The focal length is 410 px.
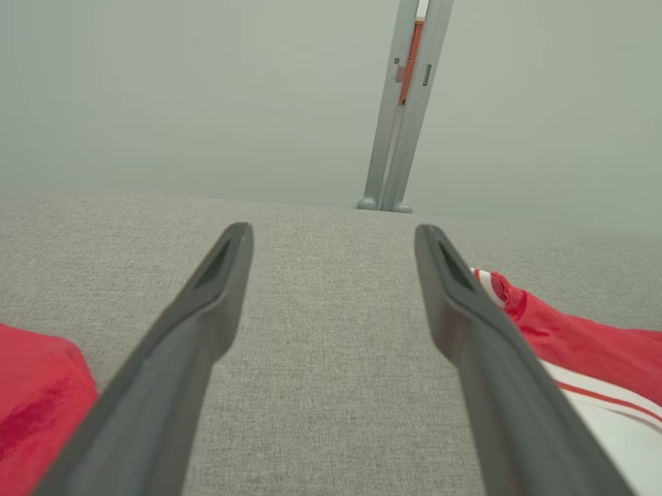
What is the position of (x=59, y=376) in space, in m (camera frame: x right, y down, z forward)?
(-0.122, 0.058, 0.181)

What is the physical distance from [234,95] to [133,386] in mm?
677

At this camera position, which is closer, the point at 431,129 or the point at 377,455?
the point at 377,455

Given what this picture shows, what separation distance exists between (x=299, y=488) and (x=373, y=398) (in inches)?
2.63

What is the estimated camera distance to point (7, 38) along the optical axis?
0.576 meters

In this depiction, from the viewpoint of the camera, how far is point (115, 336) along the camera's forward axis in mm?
258

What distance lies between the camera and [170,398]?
6.6cm

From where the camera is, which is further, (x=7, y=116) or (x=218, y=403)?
(x=7, y=116)

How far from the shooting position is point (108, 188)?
28.75 inches

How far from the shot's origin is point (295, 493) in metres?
0.201

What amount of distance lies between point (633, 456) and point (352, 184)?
2.011 feet

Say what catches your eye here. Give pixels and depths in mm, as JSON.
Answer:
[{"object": "garment", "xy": [661, 360], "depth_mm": 277}]

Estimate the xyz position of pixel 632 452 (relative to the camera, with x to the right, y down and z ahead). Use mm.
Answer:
(166, 113, 230)

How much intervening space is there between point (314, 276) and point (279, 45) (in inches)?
18.21

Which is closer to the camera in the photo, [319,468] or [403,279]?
[319,468]

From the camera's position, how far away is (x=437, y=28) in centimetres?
63.3

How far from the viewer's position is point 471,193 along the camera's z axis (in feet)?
2.634

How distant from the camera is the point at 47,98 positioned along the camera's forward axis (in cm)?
63.2
